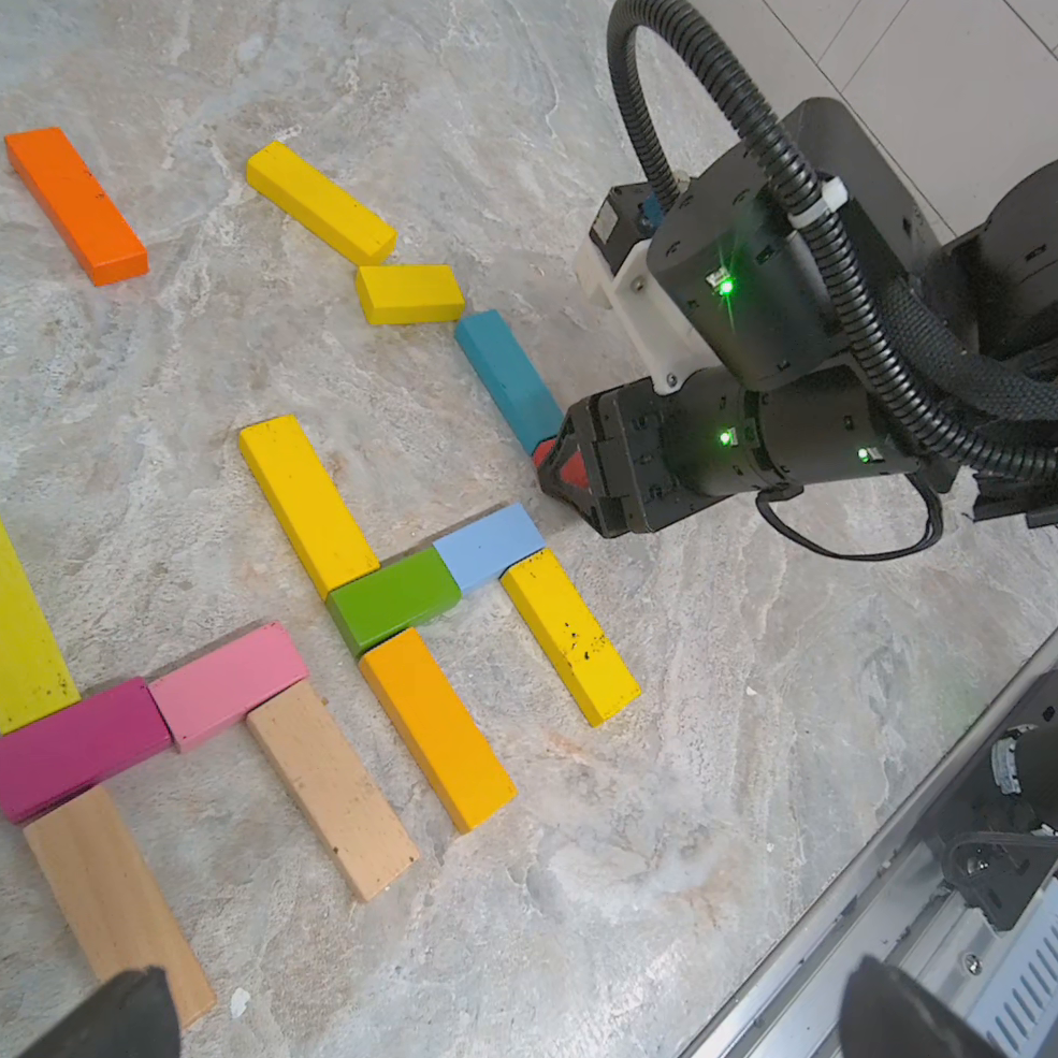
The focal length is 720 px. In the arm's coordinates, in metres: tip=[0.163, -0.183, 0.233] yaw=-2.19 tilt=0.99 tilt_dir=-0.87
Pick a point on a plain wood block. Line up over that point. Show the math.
Plain wood block: pixel (352, 817)
Where the gripper would land: (306, 986)
Error right in the image ~ 0.011 m
Error up in the image ~ 0.058 m
Image right, in the arm's axes = (cos(yaw), sin(yaw)) = (cos(-2.19), sin(-2.19)) = (-0.580, -0.814)
Image up, in the arm's axes = (-sin(yaw), cos(yaw)) = (0.814, -0.580)
Move = error right * image right + error up * image up = 0.011 * (-0.580, -0.814) + 0.058 * (0.814, -0.580) = (0.041, -0.043) m
New position = tip + move = (0.163, -0.183) + (0.041, -0.043) = (0.204, -0.226) m
Length of the move = sqrt(0.041**2 + (-0.043)**2) = 0.059 m
Lined up to begin with (within 0.02 m)? 0.059 >= 0.02, so no
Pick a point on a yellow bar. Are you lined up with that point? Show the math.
Yellow bar: pixel (9, 643)
Where the gripper would land: (306, 986)
Error right in the image ~ -0.129 m
Error up in the image ~ 0.112 m
Image right, in the arm's axes = (cos(yaw), sin(yaw)) = (cos(-2.19), sin(-2.19)) = (-0.580, -0.814)
Image up, in the arm's axes = (-sin(yaw), cos(yaw)) = (0.814, -0.580)
Move = error right * image right + error up * image up = -0.129 * (-0.580, -0.814) + 0.112 * (0.814, -0.580) = (0.166, 0.040) m
New position = tip + move = (0.163, -0.183) + (0.166, 0.040) = (0.329, -0.143) m
Length of the move = sqrt(0.166**2 + 0.040**2) = 0.171 m
Lined up (within 0.02 m)? 0.171 >= 0.02, so no
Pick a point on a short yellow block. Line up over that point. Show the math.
Short yellow block: pixel (581, 652)
Where the gripper would land: (306, 986)
Error right in the image ~ 0.119 m
Error up in the image ~ 0.143 m
Image right, in the arm's axes = (cos(yaw), sin(yaw)) = (cos(-2.19), sin(-2.19)) = (-0.580, -0.814)
Image up, in the arm's axes = (-sin(yaw), cos(yaw)) = (0.814, -0.580)
Move = error right * image right + error up * image up = 0.119 * (-0.580, -0.814) + 0.143 * (0.814, -0.580) = (0.047, -0.180) m
New position = tip + move = (0.163, -0.183) + (0.047, -0.180) = (0.210, -0.363) m
Length of the move = sqrt(0.047**2 + (-0.180)**2) = 0.186 m
Lined up to begin with (within 0.02 m)? 0.186 >= 0.02, so no
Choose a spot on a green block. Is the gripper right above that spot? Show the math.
Green block: pixel (409, 590)
Where the gripper would land: (306, 986)
Error right in the image ~ 0.028 m
Error up in the image ~ 0.161 m
Image right, in the arm's axes = (cos(yaw), sin(yaw)) = (cos(-2.19), sin(-2.19)) = (-0.580, -0.814)
Image up, in the arm's axes = (-sin(yaw), cos(yaw)) = (0.814, -0.580)
Move = error right * image right + error up * image up = 0.028 * (-0.580, -0.814) + 0.161 * (0.814, -0.580) = (0.115, -0.116) m
New position = tip + move = (0.163, -0.183) + (0.115, -0.116) = (0.278, -0.299) m
Length of the move = sqrt(0.115**2 + (-0.116)**2) = 0.163 m
Lined up (within 0.02 m)? 0.163 >= 0.02, so no
